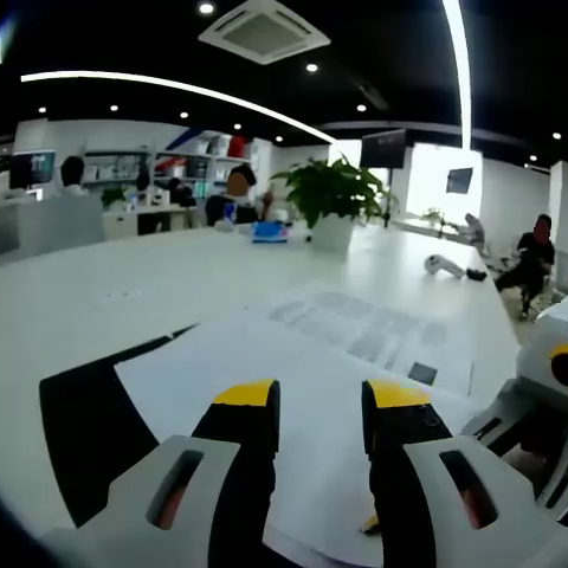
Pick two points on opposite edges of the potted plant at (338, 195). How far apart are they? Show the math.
True size ≈ 24.9 cm
Edge pixels: (303, 217), (372, 174)
Size in pixels = sqrt((372 - 303)^2 + (217 - 174)^2) = 81 px
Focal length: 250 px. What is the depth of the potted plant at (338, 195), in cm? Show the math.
Depth = focal length * true size / size in pixels = 250 * 24.9 / 81 = 76.9 cm
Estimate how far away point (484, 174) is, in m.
4.097
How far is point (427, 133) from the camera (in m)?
4.376
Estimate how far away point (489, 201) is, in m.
4.128
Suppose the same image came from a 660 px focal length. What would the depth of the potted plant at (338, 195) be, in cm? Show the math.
Depth = focal length * true size / size in pixels = 660 * 24.9 / 81 = 202.9 cm
